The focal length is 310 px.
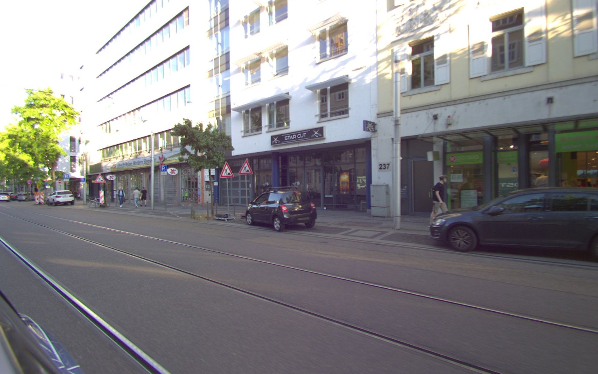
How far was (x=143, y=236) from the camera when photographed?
10410 millimetres

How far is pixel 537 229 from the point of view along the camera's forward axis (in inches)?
260

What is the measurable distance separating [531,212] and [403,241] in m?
3.17

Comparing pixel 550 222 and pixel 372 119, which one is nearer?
pixel 550 222

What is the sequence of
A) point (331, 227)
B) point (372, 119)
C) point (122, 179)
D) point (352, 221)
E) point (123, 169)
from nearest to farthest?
point (331, 227)
point (352, 221)
point (372, 119)
point (123, 169)
point (122, 179)

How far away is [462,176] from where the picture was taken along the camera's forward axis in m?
12.0

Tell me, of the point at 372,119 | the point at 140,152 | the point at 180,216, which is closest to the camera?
the point at 372,119

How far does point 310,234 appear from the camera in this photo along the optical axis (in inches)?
422

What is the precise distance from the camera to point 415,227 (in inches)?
439

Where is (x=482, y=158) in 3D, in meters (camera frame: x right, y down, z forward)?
(7.01, -1.00, 11.55)

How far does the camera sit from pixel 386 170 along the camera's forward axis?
45.9 ft

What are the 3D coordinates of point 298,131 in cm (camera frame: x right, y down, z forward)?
(24, -296, 1736)

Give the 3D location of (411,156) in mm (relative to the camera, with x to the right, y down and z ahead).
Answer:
(5236, -1271, 13839)

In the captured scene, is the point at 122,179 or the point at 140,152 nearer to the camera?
the point at 140,152

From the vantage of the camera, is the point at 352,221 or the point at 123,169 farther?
the point at 123,169

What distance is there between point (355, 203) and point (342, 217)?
192cm

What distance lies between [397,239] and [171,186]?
3020 centimetres

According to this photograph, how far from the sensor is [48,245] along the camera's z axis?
884cm

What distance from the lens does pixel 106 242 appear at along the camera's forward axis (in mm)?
9121

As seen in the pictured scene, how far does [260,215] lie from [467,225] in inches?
282

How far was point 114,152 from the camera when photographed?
120 ft

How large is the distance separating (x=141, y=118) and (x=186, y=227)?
23.4 m

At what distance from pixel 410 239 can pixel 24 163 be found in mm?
66510
